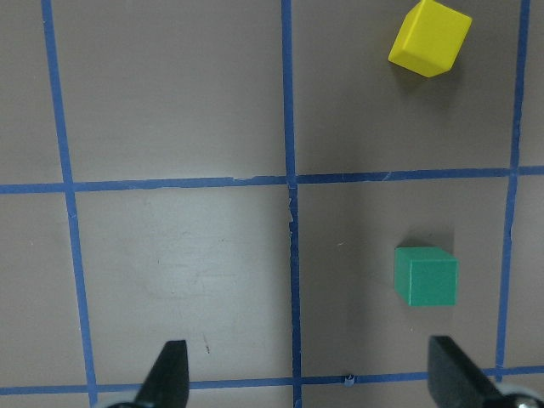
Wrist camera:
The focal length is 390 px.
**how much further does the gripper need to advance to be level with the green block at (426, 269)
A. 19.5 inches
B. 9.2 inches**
B. 9.2 inches

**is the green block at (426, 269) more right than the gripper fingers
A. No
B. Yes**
B. Yes

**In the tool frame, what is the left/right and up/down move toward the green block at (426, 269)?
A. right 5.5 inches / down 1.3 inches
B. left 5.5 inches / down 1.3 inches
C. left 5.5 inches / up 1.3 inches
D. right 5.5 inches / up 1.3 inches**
A. right 5.5 inches / down 1.3 inches

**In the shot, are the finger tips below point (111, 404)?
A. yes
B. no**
B. no

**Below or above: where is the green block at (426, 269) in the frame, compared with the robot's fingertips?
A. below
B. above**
B. above

